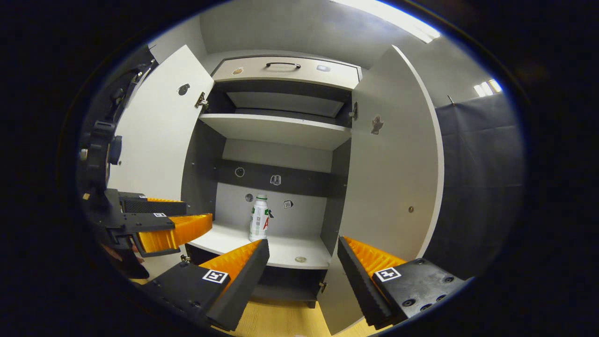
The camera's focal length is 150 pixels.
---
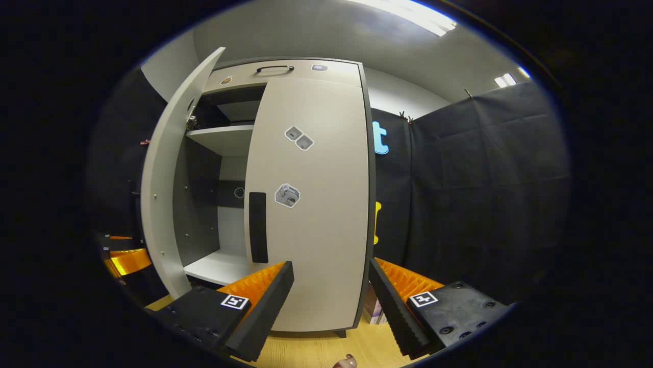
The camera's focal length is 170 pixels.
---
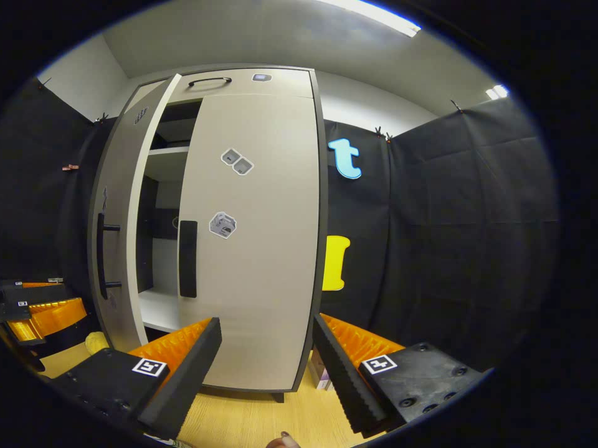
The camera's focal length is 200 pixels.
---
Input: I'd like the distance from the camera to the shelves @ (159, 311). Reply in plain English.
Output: In this image, the depth of the shelves @ (159, 311) is roughly 0.368 m.
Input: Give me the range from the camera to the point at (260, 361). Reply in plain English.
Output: The point at (260, 361) sits 0.308 m from the camera.
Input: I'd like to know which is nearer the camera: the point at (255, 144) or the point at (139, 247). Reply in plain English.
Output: When the point at (255, 144) and the point at (139, 247) are compared by distance to the camera, the closer is the point at (255, 144).
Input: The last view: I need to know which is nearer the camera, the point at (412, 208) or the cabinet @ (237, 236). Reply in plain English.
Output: In the comparison between the point at (412, 208) and the cabinet @ (237, 236), the closer to the camera is the cabinet @ (237, 236).
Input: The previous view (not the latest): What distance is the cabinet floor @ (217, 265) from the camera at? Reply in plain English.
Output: The depth at the cabinet floor @ (217, 265) is 0.371 m.
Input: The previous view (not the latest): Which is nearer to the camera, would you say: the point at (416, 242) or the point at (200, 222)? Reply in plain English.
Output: Of the point at (416, 242) and the point at (200, 222), the one in front from the camera's view is the point at (200, 222).
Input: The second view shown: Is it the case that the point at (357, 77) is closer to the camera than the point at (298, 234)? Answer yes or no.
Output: no
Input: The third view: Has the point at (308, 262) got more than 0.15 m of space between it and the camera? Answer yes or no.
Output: yes
